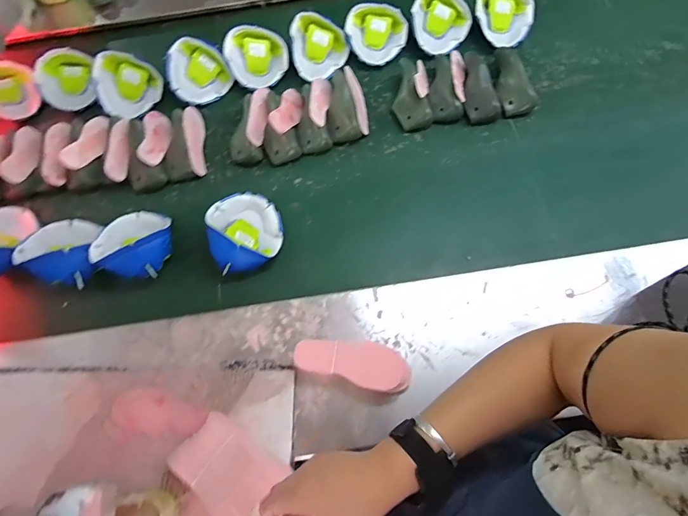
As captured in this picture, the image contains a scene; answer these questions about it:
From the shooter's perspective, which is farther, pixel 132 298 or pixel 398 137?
pixel 398 137

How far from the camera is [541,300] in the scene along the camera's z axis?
638 millimetres

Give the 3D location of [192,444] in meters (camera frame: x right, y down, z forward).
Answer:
(-0.210, 0.258, 0.533)

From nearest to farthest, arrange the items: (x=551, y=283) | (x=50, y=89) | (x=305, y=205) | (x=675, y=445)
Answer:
(x=675, y=445), (x=551, y=283), (x=305, y=205), (x=50, y=89)

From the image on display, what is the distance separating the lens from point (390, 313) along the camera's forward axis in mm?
637

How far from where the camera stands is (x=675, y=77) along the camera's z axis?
879 mm

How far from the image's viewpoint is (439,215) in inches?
29.35

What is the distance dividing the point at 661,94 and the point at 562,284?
59.4 centimetres

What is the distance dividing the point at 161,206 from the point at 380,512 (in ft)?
2.166

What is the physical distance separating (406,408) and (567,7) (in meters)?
1.100

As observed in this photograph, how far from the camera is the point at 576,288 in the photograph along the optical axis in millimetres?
647

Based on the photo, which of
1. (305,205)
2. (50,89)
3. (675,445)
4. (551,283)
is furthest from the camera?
(50,89)

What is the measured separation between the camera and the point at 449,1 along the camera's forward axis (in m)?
0.868

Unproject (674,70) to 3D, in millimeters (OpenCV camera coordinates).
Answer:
(753, -428, 876)

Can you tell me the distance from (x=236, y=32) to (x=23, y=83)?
528 millimetres

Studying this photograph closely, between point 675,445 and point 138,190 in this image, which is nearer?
point 675,445

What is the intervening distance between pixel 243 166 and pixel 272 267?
0.237 metres

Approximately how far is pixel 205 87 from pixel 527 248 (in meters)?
0.765

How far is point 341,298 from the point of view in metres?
0.647

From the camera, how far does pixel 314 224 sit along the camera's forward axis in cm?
73.1

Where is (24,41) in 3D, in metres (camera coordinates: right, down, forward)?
(-0.767, -0.520, 0.922)

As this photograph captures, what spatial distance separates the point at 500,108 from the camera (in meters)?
0.801

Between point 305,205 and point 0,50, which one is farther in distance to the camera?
point 0,50
